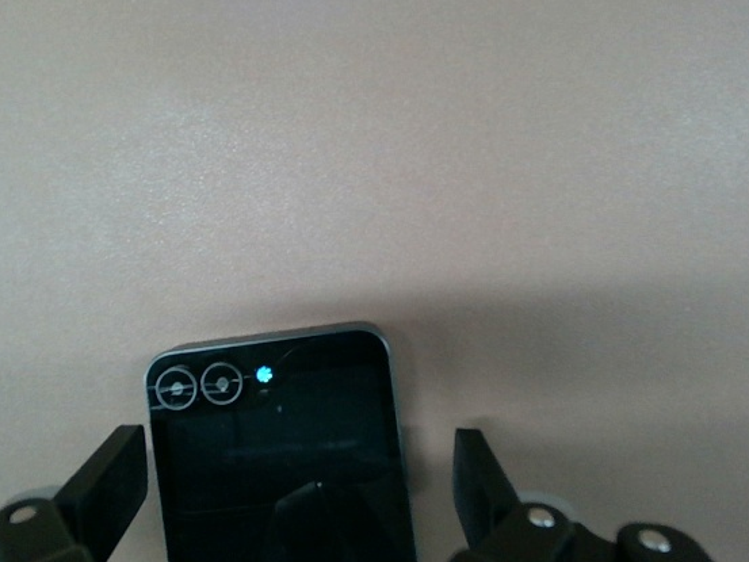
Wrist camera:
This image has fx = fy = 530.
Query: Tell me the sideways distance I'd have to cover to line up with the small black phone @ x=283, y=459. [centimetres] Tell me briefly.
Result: Maybe 0.6cm to the left.
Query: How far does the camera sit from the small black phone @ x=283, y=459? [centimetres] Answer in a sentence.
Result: The camera is 15.8cm from the small black phone @ x=283, y=459.
